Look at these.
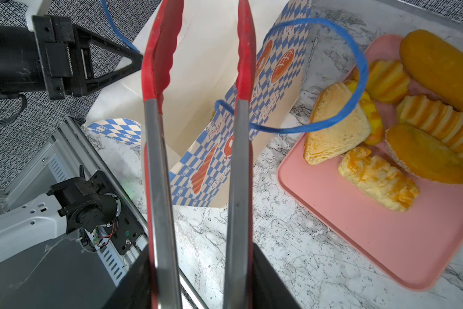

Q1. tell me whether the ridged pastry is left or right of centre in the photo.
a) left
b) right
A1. b

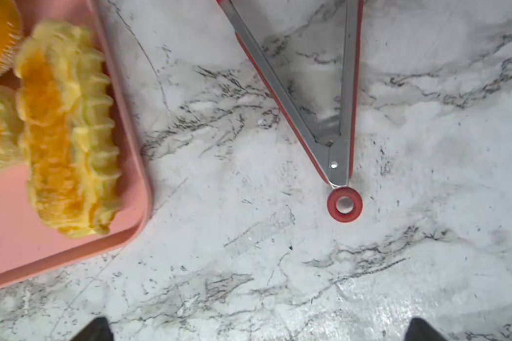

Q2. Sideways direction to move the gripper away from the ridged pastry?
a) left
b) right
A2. b

